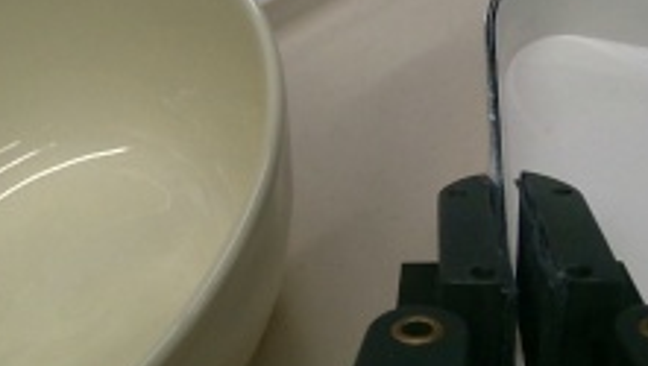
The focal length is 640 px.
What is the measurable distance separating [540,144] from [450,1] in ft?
0.267

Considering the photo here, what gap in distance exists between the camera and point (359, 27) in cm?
19.8

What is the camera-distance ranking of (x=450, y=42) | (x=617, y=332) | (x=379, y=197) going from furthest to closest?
(x=450, y=42)
(x=379, y=197)
(x=617, y=332)

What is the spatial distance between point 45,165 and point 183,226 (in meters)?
0.044

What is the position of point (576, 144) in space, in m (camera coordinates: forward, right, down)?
(0.135, 0.056, -0.009)

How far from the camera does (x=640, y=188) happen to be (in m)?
0.130

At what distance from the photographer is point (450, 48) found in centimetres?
18.7

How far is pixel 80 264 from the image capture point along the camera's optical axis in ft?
0.552

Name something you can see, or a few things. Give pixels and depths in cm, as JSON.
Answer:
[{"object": "bowl", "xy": [7, 226], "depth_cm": 17.8}]

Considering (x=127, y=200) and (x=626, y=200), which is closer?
(x=626, y=200)

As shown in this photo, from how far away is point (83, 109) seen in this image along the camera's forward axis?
0.173 metres

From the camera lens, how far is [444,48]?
18.8cm

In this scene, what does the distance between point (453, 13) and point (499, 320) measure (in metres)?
0.142

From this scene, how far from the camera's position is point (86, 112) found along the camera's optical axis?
17.4 cm

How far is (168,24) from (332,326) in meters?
0.075

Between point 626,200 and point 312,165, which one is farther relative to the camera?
point 312,165

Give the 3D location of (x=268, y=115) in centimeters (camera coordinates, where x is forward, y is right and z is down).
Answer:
(10.0, -0.8, -1.0)

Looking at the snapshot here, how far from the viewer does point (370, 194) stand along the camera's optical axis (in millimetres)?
164
